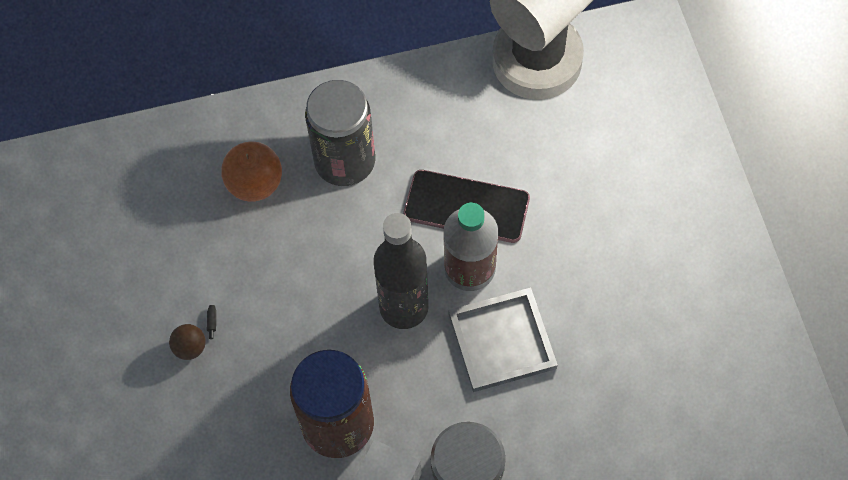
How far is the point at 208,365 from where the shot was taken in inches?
65.74

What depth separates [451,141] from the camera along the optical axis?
179.0cm

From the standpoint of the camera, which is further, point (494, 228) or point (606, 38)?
point (606, 38)

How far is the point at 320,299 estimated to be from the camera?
5.586 feet

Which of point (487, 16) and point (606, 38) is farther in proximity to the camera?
point (487, 16)

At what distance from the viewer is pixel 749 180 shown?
5.749 feet

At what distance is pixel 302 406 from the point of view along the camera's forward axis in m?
1.492

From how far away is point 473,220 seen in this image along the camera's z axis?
157.6cm

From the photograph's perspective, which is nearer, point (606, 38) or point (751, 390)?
point (751, 390)

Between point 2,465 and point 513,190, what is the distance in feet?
2.283

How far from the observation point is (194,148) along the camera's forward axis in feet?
5.881

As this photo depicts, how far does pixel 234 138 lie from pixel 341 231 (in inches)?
7.64

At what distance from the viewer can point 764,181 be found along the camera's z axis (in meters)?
1.698

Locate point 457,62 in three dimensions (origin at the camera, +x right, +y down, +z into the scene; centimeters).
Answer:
(4.4, -23.4, 183.9)

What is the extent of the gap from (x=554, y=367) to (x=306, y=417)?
1.050 feet

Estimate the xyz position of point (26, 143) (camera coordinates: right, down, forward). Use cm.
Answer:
(-51.3, -12.4, 180.0)

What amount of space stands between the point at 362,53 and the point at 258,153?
2.958 feet
